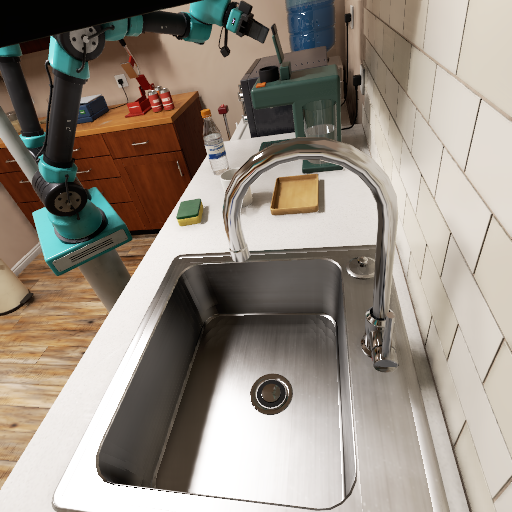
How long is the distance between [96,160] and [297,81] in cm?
174.7

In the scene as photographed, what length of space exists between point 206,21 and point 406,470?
1.170 metres

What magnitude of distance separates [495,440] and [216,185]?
986 millimetres

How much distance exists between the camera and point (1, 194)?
99.95 inches

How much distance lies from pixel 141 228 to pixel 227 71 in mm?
1308

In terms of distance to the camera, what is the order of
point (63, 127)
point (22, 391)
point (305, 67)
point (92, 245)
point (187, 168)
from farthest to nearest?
point (187, 168), point (22, 391), point (305, 67), point (92, 245), point (63, 127)

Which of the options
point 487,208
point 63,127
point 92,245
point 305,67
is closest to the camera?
point 487,208

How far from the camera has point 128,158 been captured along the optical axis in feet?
7.264

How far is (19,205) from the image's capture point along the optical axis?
8.621 feet

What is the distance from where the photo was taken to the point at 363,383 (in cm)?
50.3

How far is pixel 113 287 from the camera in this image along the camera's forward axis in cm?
147.9

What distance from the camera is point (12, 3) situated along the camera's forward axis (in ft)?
0.227

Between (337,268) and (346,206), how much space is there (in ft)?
0.780

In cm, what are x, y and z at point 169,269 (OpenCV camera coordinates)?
(-21.0, 3.3, 80.7)

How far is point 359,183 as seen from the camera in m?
0.967

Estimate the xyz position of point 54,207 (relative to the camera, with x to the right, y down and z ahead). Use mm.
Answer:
(-628, -151, 1037)

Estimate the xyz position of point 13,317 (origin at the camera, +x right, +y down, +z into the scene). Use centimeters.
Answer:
(-162.5, 41.2, 222.8)

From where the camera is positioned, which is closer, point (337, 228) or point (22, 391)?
point (337, 228)

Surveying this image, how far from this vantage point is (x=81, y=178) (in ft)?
7.797

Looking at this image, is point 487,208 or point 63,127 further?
point 63,127

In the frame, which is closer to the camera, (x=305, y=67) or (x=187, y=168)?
(x=305, y=67)

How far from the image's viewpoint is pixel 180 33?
38.81 inches

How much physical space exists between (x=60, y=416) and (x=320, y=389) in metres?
0.479
